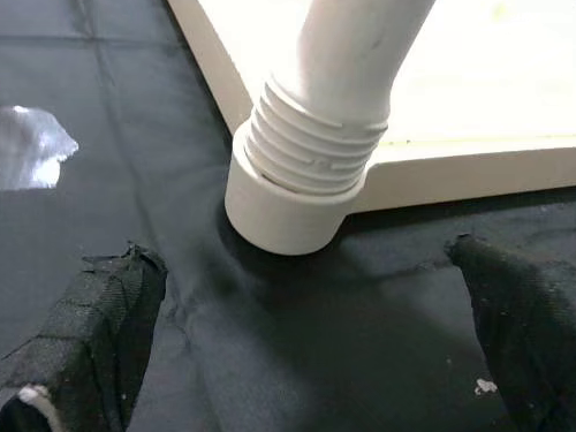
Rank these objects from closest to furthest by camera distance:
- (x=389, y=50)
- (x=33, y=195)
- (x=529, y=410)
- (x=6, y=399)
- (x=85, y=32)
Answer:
(x=6, y=399) → (x=529, y=410) → (x=389, y=50) → (x=33, y=195) → (x=85, y=32)

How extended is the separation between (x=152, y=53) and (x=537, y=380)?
0.870 ft

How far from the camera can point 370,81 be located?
0.148 meters

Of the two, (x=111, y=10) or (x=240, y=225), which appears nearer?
(x=240, y=225)

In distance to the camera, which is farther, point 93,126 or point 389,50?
point 93,126

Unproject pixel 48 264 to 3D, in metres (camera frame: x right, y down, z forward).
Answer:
(-0.088, 0.018, 0.172)

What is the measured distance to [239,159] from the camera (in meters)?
0.186

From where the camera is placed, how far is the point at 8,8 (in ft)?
0.886

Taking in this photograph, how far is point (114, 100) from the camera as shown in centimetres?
24.2

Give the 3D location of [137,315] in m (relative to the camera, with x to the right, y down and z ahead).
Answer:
(-0.027, 0.018, 0.084)

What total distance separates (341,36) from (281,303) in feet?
0.335

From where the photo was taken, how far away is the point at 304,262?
0.670 feet

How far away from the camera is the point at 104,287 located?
7.7 cm

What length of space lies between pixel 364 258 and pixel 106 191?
4.63 inches

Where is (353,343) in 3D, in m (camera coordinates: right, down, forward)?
(0.025, 0.050, 0.185)

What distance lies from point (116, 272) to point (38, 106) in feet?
0.590

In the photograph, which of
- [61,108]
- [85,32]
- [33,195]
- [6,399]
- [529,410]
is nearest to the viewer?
[6,399]

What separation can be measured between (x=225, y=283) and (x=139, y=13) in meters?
0.210

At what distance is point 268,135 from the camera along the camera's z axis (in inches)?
6.55

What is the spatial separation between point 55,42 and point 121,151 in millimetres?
95

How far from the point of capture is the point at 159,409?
15.0 centimetres

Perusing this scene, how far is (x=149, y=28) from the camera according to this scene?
29.4 centimetres
